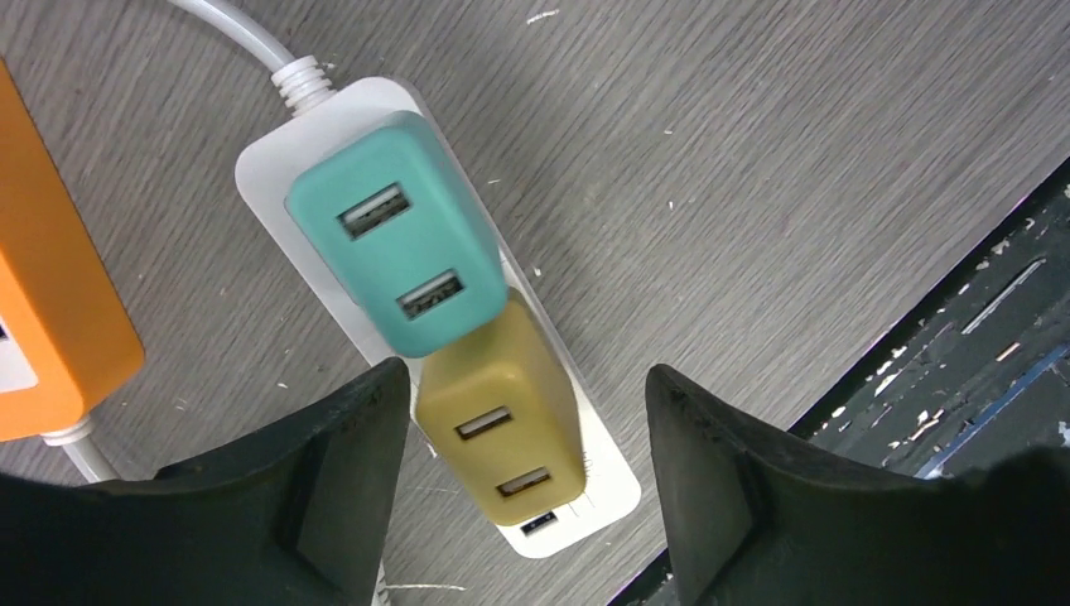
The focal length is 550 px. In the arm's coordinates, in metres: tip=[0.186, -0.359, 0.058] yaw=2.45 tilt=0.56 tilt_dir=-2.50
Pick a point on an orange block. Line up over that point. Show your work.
Orange block: pixel (52, 277)
Going straight down, the gripper lands at: (525, 371)
Offset right in the picture ≈ -0.123 m
Offset up in the picture ≈ 0.027 m
Picture right, in the arm's axes = (cos(yaw), sin(yaw)) = (cos(2.45), sin(2.45)) = (-0.770, 0.638)
Picture up, in the arm's axes = (-sin(yaw), cos(yaw)) = (-0.638, -0.770)
Move = offset right · picture right + offset up · picture up = -0.123 · (-0.770, 0.638) + 0.027 · (-0.638, -0.770) = (0.077, -0.099) m
New position = tip + move = (0.186, -0.359) + (0.077, -0.099) = (0.263, -0.458) m
Length of the move = √(0.077² + (-0.099)²) = 0.125 m
Lined up to begin with (within 0.02 m)? 0.125 ≥ 0.02, so no
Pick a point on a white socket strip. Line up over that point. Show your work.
White socket strip: pixel (283, 152)
Going straight down, the gripper lands at: (525, 371)
Offset right in the picture ≈ -0.056 m
Offset up in the picture ≈ 0.058 m
Picture right, in the arm's axes = (cos(yaw), sin(yaw)) = (cos(2.45), sin(2.45)) = (-0.770, 0.638)
Picture up, in the arm's axes = (-sin(yaw), cos(yaw)) = (-0.638, -0.770)
Move = offset right · picture right + offset up · picture up = -0.056 · (-0.770, 0.638) + 0.058 · (-0.638, -0.770) = (0.006, -0.080) m
New position = tip + move = (0.186, -0.359) + (0.006, -0.080) = (0.192, -0.439) m
Length of the move = √(0.006² + (-0.080)²) = 0.080 m
Lined up to begin with (within 0.02 m)? 0.080 ≥ 0.02, so no
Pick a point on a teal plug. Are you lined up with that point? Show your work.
Teal plug: pixel (398, 246)
Going straight down, the gripper lands at: (525, 371)
Offset right in the picture ≈ -0.028 m
Offset up in the picture ≈ 0.045 m
Picture right, in the arm's axes = (cos(yaw), sin(yaw)) = (cos(2.45), sin(2.45)) = (-0.770, 0.638)
Picture up, in the arm's axes = (-sin(yaw), cos(yaw)) = (-0.638, -0.770)
Move = offset right · picture right + offset up · picture up = -0.028 · (-0.770, 0.638) + 0.045 · (-0.638, -0.770) = (-0.007, -0.053) m
New position = tip + move = (0.186, -0.359) + (-0.007, -0.053) = (0.179, -0.412) m
Length of the move = √((-0.007)² + (-0.053)²) = 0.053 m
Lined up (within 0.02 m)? 0.053 ≥ 0.02, so no
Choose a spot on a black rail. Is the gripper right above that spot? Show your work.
Black rail: pixel (986, 340)
Going straight down, the gripper lands at: (525, 371)
Offset right in the picture ≈ 0.195 m
Offset up in the picture ≈ -0.019 m (as if seen from straight overhead; perspective puts the point's pixel above the landing spot)
Picture right, in the arm's axes = (cos(yaw), sin(yaw)) = (cos(2.45), sin(2.45)) = (-0.770, 0.638)
Picture up, in the arm's axes = (-sin(yaw), cos(yaw)) = (-0.638, -0.770)
Move = offset right · picture right + offset up · picture up = 0.195 · (-0.770, 0.638) + (-0.019) · (-0.638, -0.770) = (-0.138, 0.139) m
New position = tip + move = (0.186, -0.359) + (-0.138, 0.139) = (0.048, -0.220) m
Length of the move = √((-0.138)² + 0.139²) = 0.196 m
Lined up (within 0.02 m)? 0.196 ≥ 0.02, so no
